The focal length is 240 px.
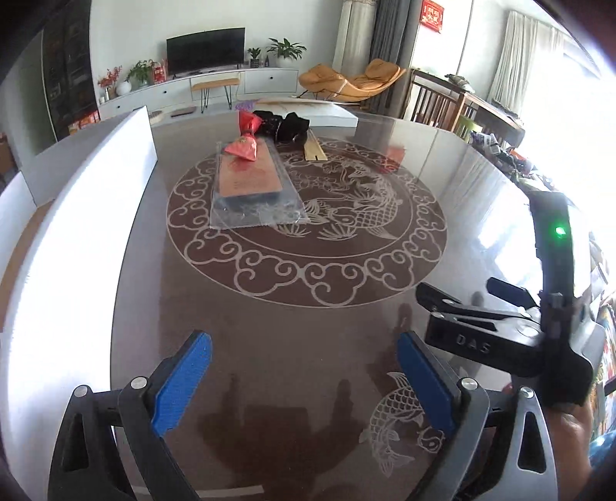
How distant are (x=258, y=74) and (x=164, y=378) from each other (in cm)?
293.8

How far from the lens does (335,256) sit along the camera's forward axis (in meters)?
0.219

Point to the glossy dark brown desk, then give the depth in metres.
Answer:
[300, 320], 0.177 metres

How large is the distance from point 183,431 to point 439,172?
521 millimetres

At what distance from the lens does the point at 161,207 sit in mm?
241

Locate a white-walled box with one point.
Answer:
[77,200]

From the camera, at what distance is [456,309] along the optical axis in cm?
13.2

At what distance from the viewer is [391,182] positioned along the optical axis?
0.315 m

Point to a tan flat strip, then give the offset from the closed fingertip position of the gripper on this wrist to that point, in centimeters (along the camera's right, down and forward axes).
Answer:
(314, 150), offset (2.1, -21.5, 20.6)

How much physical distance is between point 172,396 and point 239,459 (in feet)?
0.284

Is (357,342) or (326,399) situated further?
(357,342)

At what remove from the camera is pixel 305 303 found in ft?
0.611

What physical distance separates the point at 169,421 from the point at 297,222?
20.9 centimetres

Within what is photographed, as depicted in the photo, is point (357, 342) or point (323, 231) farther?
point (323, 231)

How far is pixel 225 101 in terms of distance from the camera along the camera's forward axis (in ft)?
6.842

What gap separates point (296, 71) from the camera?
2.056 metres

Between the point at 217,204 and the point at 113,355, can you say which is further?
the point at 217,204

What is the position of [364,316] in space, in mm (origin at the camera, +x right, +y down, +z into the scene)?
(51, 40, 184)

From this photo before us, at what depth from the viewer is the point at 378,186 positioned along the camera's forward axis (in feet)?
0.993

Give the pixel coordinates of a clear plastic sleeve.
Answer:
(250,185)

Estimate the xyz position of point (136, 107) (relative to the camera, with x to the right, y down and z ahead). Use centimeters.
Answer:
(-189.7, -184.0, 175.4)
